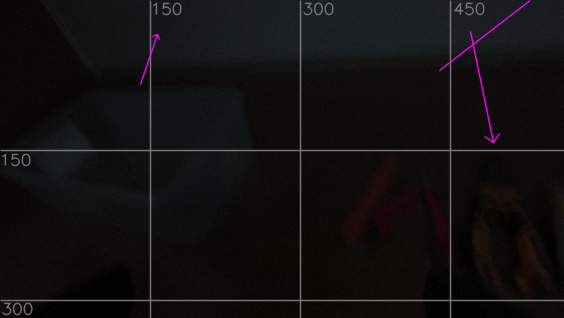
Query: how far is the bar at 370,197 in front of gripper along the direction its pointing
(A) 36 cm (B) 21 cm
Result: (B)
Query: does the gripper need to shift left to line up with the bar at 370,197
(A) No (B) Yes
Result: (A)
